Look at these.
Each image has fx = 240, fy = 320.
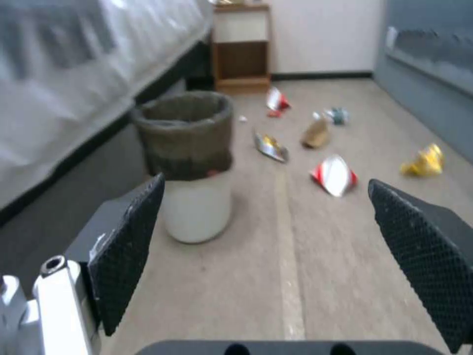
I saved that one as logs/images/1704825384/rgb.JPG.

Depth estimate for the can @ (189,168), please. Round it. 21 inches.
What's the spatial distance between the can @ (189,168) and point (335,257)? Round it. 15 inches.
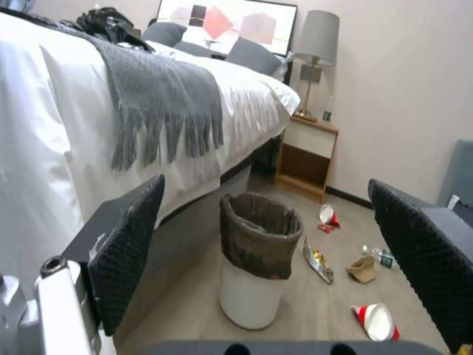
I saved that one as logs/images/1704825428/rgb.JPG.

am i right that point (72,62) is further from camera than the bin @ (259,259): No.
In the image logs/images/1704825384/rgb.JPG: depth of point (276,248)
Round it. 24 inches.
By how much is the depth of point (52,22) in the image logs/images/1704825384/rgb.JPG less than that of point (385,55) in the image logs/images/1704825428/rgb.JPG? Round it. 51 inches.
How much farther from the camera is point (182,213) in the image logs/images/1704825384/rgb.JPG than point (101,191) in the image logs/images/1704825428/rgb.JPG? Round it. 7 inches.
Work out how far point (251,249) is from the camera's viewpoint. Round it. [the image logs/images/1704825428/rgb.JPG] 25 inches.
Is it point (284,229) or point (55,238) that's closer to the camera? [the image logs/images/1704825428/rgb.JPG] Point (55,238).
